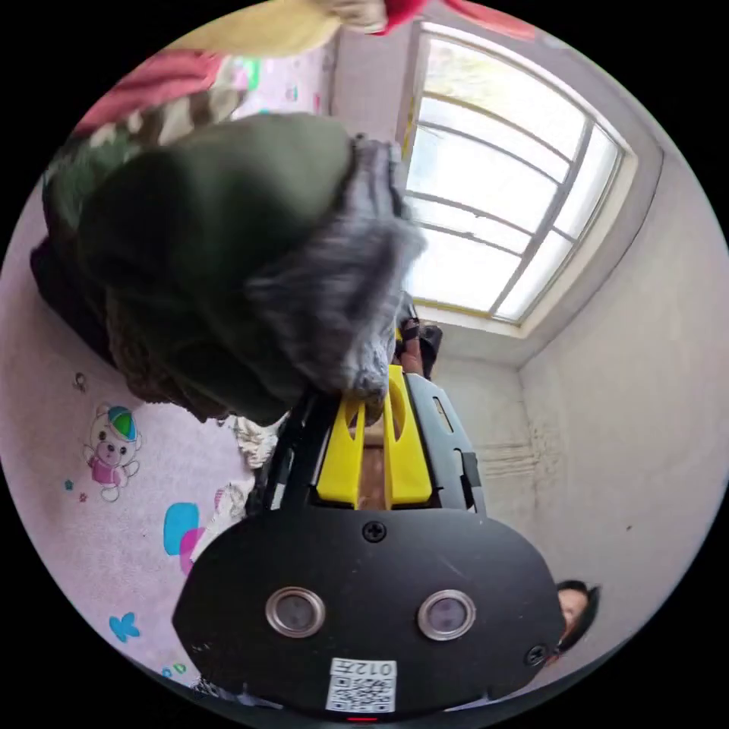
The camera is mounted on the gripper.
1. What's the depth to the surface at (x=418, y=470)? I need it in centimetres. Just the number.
6.9
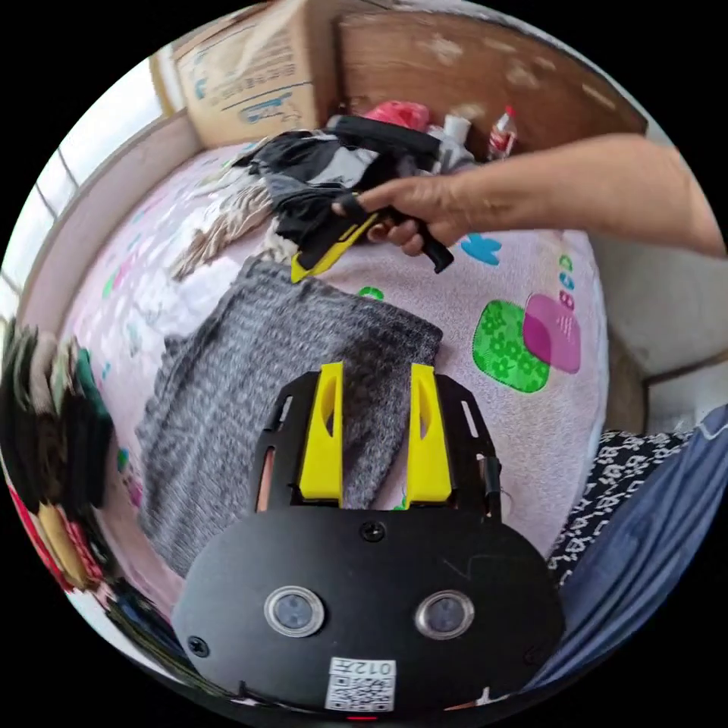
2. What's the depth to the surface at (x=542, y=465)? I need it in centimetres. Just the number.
24.4
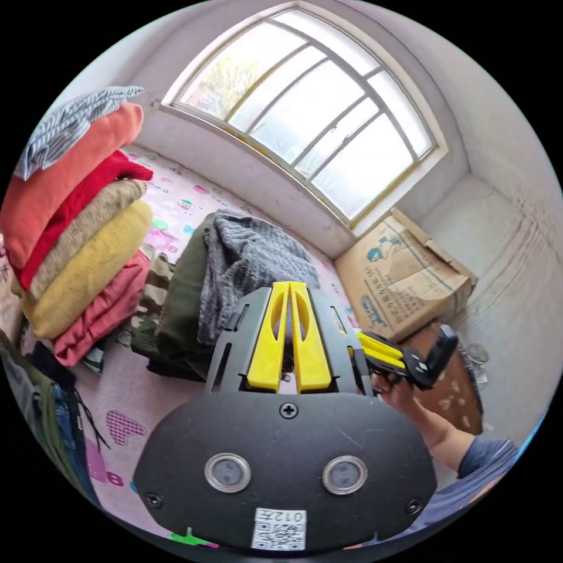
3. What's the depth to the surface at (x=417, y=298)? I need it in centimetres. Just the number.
111.9
